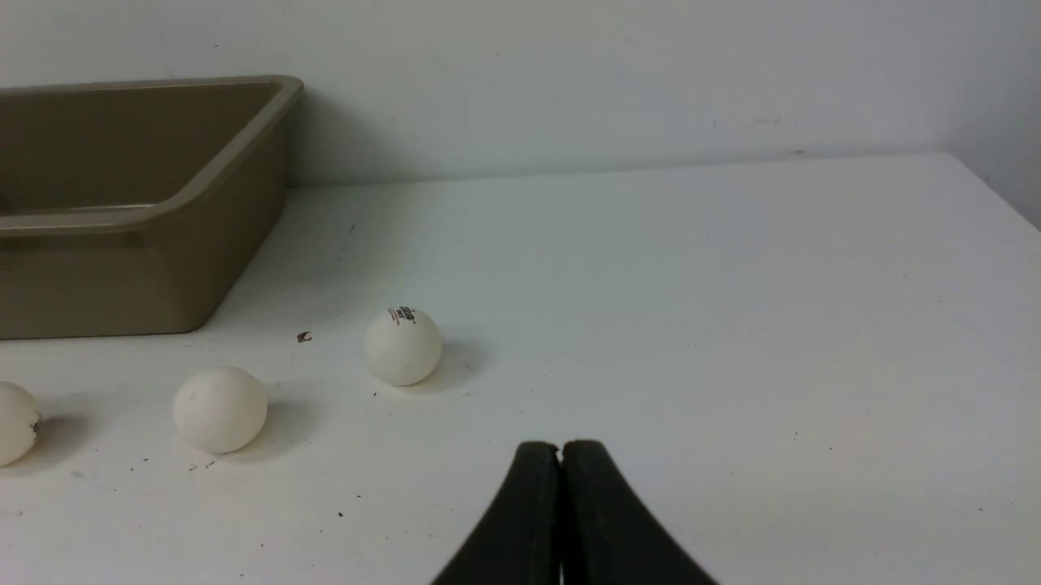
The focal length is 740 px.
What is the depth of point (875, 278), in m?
0.434
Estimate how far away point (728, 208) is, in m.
0.515
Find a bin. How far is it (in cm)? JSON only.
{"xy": [123, 277], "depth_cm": 39.2}
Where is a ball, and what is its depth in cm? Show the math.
Position in the image: (402, 345)
Edge pixels: (403, 305), (403, 386)
Size in the image = 386 - 305 = 81 px
True size: about 4.0 cm
Depth = focal length * true size / size in the image = 740 * 4.0 / 81 = 36.5 cm
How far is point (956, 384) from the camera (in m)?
0.356
